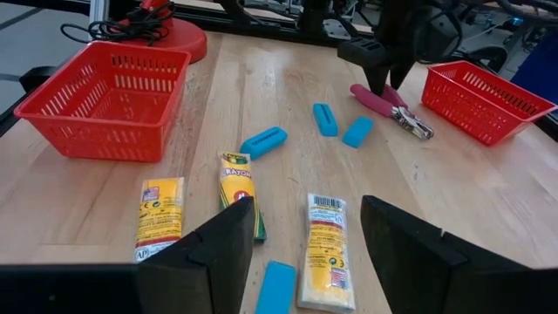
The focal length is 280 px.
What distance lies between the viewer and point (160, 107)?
347mm

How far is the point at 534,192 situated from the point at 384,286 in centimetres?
37.3

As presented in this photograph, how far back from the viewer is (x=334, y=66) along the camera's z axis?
0.520 m

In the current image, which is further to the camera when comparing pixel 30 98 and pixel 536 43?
pixel 536 43

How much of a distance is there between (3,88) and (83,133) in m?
1.800

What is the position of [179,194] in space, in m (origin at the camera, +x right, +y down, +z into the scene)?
(-0.083, 0.029, 0.231)

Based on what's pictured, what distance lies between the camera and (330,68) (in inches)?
20.11

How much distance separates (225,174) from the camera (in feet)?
0.825

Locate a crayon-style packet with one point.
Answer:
[239, 194]

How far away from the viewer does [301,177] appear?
11.71 inches

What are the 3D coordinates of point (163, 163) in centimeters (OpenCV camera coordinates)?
(-11.7, 0.4, 28.1)

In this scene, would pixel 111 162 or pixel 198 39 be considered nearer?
pixel 111 162

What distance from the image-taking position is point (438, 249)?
0.215ft

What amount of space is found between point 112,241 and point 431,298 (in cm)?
22.4

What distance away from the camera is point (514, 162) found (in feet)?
1.246

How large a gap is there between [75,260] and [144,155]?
10.4cm

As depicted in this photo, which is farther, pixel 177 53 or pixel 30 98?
pixel 177 53

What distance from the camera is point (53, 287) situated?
0.119 feet
